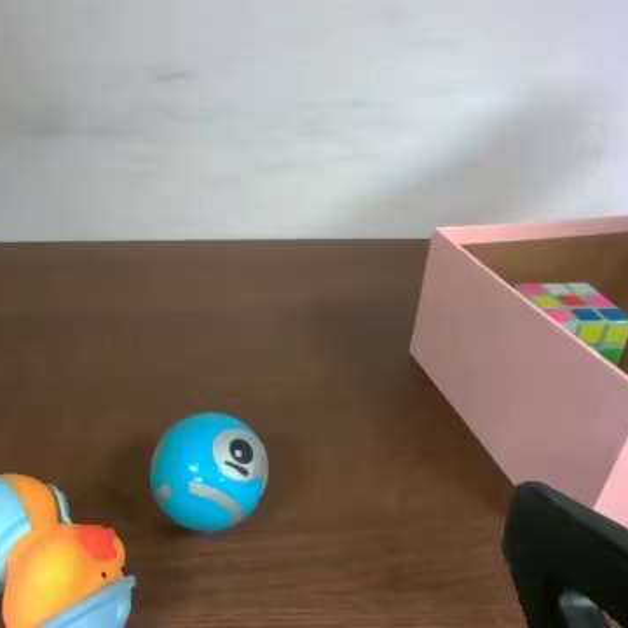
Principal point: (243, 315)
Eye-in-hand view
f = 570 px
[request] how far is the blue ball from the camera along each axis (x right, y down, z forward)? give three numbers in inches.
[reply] (-0.5, 2.6, 10.3)
